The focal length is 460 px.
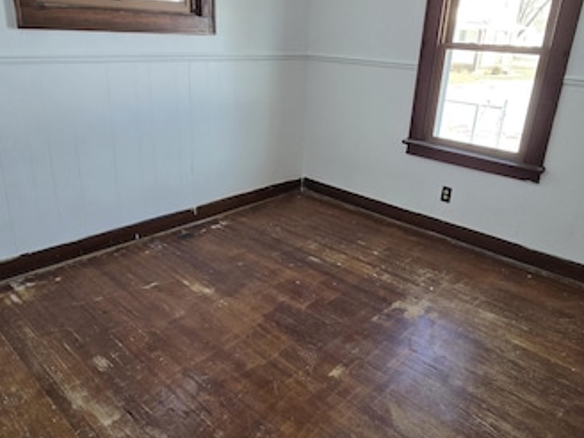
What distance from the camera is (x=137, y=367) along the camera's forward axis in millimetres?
1996

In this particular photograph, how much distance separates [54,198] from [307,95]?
2.22m

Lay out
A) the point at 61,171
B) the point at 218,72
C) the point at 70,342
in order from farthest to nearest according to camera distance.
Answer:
the point at 218,72 > the point at 61,171 > the point at 70,342

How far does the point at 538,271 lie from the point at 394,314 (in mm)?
1168

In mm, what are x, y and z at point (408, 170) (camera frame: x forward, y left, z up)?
(3489, -890, 376)

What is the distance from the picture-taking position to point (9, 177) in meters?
2.48

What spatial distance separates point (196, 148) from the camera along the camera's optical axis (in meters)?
3.32

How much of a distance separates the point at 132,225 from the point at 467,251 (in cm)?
230

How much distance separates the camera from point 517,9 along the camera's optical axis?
2.78m

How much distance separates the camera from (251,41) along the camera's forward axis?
3407mm

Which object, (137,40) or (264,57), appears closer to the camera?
(137,40)

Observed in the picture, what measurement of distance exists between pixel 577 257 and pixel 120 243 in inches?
114

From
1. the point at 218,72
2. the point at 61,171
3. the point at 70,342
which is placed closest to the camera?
the point at 70,342

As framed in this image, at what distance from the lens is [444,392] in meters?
1.94

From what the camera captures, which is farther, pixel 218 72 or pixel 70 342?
pixel 218 72

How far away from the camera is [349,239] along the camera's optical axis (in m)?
3.32

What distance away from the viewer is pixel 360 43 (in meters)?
3.53

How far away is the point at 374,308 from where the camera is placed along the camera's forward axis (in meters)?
2.50

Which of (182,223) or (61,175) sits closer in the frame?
(61,175)

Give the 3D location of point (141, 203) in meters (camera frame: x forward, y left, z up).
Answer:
(3.11, 1.01, 0.11)

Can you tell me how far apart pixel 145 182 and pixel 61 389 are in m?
1.54

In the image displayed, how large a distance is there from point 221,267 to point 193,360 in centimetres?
86

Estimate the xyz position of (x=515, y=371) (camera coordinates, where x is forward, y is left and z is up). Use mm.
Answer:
(2079, -1010, -685)
